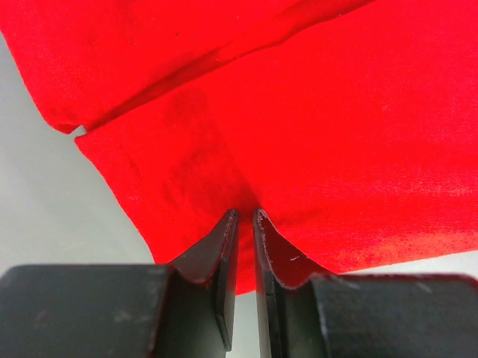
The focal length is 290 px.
In 3D, how far are the fingertips from the bright red cloth t-shirt @ [358, 134] (cm)? Number only.

6.7

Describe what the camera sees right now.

A bright red piece of fabric lies on a plain light grey surface and runs out of the frame at the top and right. Two dark gripper fingers reach in from the bottom, with their tips close together over the cloth. There is a fold running across the upper part of the fabric.

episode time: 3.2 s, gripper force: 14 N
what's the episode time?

The episode time is 3.2 s.

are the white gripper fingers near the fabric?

The gripper fingers are near the fabric, but they're black or dark grey, not white.

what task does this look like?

Handling or folding a cloth item

